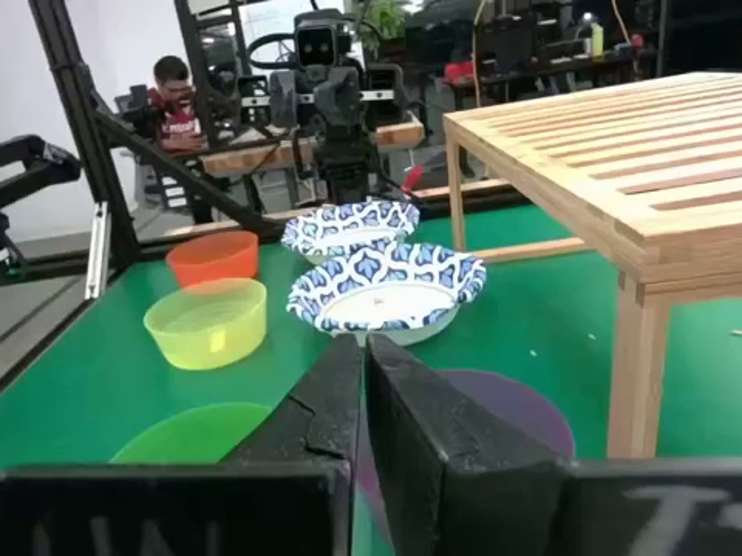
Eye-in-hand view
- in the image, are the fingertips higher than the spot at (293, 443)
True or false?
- true
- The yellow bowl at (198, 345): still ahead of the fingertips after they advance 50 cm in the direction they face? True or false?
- false
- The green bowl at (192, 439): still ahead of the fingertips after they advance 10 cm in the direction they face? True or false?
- true
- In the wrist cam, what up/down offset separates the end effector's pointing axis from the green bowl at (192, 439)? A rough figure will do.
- 16 cm down
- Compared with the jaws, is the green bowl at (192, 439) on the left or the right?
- left
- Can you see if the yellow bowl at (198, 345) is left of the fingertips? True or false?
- true
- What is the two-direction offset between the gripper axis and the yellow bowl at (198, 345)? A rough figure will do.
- 12 cm left and 16 cm down
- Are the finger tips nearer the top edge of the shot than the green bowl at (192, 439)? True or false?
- true
